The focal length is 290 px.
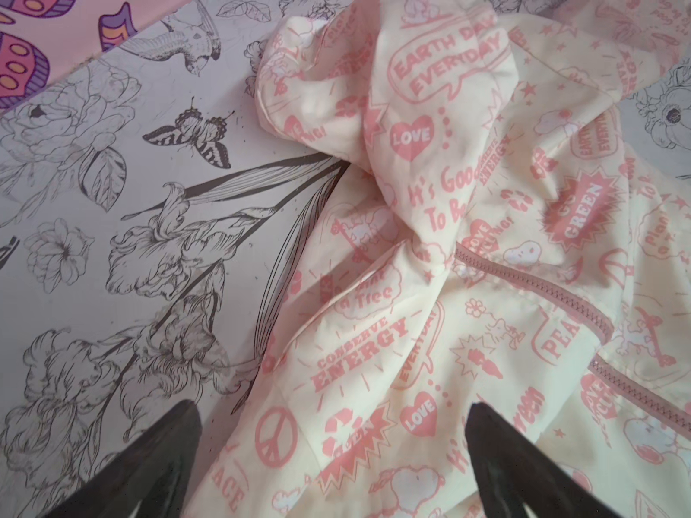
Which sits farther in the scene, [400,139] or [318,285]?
[318,285]

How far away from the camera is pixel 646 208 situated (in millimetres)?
289

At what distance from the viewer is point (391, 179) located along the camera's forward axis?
0.645 ft

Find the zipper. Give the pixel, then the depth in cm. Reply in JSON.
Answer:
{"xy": [562, 300], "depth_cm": 22.8}

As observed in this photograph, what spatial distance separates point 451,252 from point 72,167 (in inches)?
14.02

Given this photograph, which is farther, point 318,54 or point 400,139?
point 318,54

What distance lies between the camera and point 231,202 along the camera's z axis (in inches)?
10.93

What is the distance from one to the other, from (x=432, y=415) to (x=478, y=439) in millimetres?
137

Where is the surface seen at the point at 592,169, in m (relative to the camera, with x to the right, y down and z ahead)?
(0.232, -0.079, 0.280)

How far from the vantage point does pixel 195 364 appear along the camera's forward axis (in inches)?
9.33

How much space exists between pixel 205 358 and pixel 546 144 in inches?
14.65

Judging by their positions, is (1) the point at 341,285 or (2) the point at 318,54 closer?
(1) the point at 341,285

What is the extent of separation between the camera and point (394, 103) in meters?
0.196

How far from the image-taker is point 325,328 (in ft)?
0.679

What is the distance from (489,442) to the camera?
85 mm

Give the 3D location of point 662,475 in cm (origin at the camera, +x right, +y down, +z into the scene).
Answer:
(23.7, 15.2, 22.9)

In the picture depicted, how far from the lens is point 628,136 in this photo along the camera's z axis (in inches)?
13.41

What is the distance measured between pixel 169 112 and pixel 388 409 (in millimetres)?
341
